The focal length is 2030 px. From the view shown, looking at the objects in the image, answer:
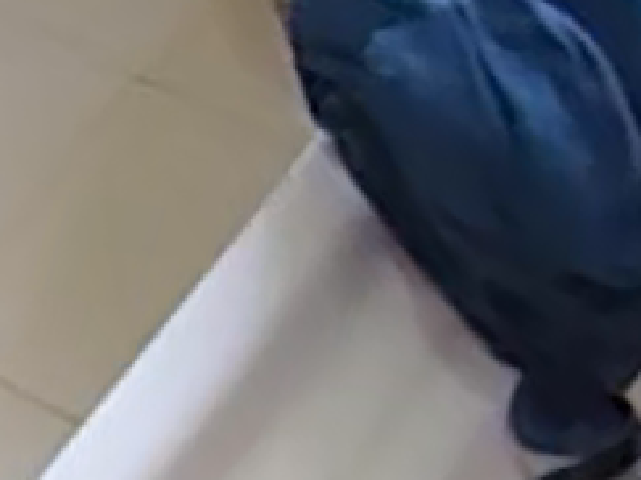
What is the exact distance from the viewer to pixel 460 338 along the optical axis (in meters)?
0.564

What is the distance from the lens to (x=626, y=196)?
501mm

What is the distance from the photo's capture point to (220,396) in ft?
1.781

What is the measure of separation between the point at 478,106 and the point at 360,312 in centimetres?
7.8

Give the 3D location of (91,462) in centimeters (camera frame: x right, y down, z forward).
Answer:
(-5.9, 5.7, 52.5)

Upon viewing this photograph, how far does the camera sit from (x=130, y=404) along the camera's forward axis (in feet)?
1.760

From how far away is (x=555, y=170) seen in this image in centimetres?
50.6

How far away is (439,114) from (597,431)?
98 millimetres

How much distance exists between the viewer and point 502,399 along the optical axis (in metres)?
0.557

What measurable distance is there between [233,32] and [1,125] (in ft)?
0.727

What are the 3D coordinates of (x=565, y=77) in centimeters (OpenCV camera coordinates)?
(6.2, -4.1, 50.7)

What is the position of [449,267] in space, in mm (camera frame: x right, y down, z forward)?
(35, 7, 550)

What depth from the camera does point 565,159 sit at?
0.505 meters

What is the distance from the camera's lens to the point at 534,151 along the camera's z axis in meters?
0.508

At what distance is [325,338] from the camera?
556 mm
